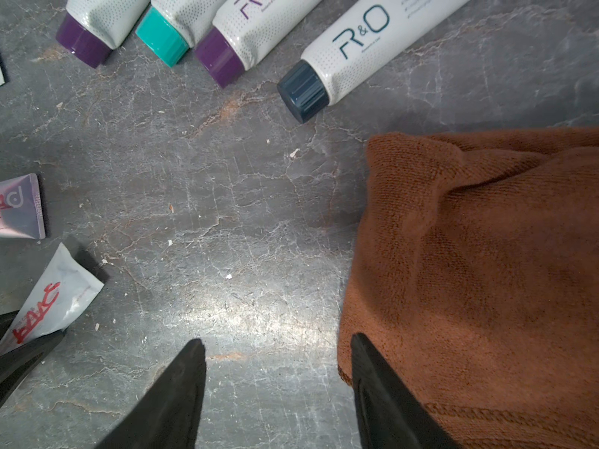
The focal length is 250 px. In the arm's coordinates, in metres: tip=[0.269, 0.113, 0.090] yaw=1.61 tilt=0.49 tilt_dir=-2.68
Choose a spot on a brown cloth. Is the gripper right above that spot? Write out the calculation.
Brown cloth: at (505, 272)
Spot straight below the gripper: (302, 296)
Offset right in the picture ~ 0.105 m
Offset up in the picture ~ 0.026 m
Picture right, in the arm's axes = (cos(yaw), sin(yaw)) = (cos(1.61), sin(1.61)) = (-0.039, 0.999)
Picture up, in the arm's axes = (-sin(yaw), cos(yaw)) = (-0.999, -0.039)
Move = offset right * picture right + offset up * picture up = 0.105 * (-0.039, 0.999) + 0.026 * (-0.999, -0.039) = (-0.030, 0.104) m
Target = tip + move = (0.269, 0.113) + (-0.030, 0.104) = (0.239, 0.217) m
Length of the move = sqrt((-0.030)**2 + 0.104**2) = 0.108 m
Lined up (within 0.02 m)? 0.108 >= 0.02, so no
